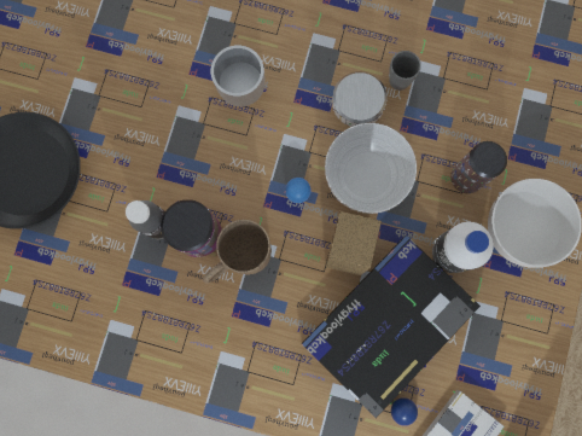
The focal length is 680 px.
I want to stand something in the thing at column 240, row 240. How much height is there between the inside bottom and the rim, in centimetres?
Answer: 8.7
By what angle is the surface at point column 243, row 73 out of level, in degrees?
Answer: 0
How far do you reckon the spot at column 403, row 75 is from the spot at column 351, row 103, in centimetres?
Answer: 10.9
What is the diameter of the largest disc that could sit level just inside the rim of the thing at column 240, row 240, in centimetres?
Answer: 7.2
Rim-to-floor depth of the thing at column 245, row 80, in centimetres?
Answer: 5.6
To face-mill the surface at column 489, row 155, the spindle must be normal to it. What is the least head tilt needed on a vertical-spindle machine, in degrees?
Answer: 0
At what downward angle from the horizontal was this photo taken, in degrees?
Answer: 82
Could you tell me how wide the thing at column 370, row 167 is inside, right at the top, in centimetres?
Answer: 13.5
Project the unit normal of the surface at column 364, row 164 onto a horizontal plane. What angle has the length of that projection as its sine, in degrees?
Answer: 0
